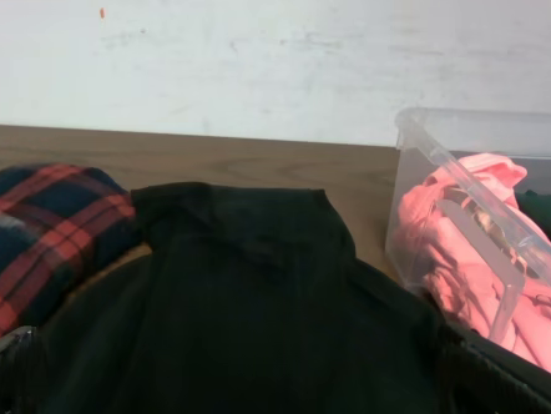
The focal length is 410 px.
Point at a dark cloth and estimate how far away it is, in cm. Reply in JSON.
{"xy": [243, 331], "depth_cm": 25.6}
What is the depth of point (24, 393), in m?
0.090
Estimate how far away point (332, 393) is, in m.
0.224
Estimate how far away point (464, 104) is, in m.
0.550
